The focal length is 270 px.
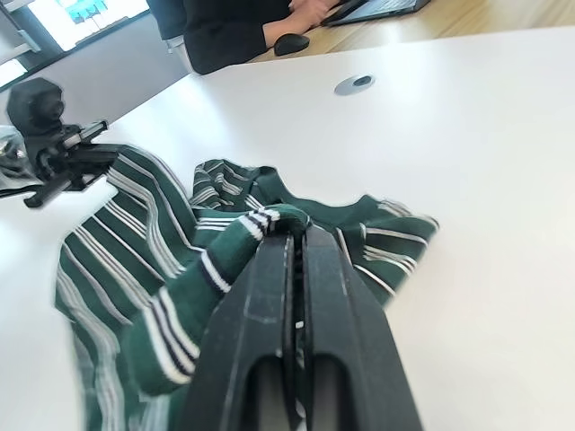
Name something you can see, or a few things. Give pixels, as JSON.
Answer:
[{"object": "fabric", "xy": [163, 306]}]

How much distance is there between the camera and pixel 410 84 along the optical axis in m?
0.343

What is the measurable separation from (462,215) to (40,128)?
42.2cm

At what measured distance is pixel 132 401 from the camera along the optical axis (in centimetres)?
16.9

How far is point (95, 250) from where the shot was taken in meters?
0.271

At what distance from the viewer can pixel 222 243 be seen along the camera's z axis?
0.093 m

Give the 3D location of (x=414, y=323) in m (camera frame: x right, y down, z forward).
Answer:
(0.072, 0.057, 0.159)

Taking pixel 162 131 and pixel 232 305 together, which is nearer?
pixel 232 305

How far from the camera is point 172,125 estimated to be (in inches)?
23.22

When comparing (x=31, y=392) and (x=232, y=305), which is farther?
(x=31, y=392)

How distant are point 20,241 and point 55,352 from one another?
325 millimetres

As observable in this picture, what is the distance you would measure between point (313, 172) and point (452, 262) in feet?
0.536

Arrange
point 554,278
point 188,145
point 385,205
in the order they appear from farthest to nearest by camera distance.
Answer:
point 188,145, point 385,205, point 554,278

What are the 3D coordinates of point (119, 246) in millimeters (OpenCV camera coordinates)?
(-165, 19, 263)

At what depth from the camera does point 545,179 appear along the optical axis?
191mm

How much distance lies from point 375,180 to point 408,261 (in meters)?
0.102

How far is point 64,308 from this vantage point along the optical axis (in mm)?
258

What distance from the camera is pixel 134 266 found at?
0.815ft
